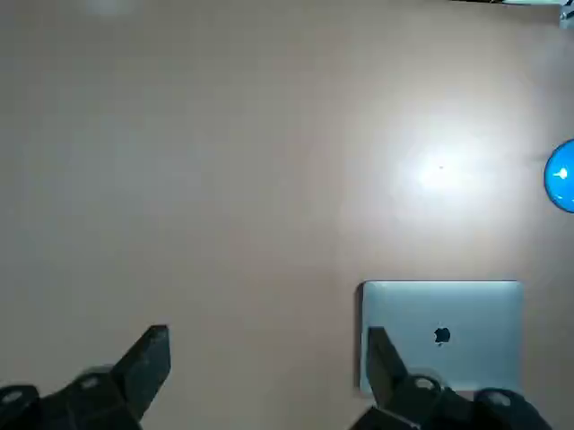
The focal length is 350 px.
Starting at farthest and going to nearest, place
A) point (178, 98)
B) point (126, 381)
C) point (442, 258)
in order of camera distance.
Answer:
point (442, 258) > point (178, 98) > point (126, 381)

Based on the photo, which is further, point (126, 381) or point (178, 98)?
point (178, 98)

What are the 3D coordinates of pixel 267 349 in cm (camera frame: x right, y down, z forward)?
(-3.8, 23.8, 63.5)

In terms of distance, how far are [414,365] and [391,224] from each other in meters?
0.266

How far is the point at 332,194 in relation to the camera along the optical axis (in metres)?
0.624

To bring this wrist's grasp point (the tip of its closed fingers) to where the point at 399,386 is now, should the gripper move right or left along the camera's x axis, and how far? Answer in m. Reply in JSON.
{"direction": "right", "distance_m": 0.040}

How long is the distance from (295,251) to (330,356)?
208 millimetres

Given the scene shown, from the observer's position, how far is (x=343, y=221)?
0.628 metres

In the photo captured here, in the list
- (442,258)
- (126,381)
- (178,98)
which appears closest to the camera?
(126,381)

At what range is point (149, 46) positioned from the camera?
0.595m

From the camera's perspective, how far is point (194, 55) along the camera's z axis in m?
0.599

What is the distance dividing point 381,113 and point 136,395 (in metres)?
0.604

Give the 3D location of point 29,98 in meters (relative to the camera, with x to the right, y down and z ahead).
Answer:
(-0.445, -0.208, 0.591)

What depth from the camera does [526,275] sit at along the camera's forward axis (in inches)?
25.59

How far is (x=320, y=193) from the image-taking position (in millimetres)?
623

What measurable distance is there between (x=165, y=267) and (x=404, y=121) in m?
0.500

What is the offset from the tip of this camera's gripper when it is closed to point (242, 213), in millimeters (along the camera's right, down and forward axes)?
(-73, -62, 463)

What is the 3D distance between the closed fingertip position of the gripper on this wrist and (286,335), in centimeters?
50.5

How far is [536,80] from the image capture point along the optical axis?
2.058 feet

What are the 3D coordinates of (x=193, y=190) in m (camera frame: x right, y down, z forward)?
(-0.168, -0.052, 0.613)

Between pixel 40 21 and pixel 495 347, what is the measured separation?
0.992 metres

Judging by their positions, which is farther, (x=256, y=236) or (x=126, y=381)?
(x=256, y=236)

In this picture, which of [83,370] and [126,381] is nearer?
[126,381]

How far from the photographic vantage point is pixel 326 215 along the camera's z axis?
0.626 m

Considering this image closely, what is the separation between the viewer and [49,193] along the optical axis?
60.2cm

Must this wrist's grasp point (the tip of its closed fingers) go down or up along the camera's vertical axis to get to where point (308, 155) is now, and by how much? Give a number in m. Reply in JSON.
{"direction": "up", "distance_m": 0.165}

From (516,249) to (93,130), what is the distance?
2.605 feet
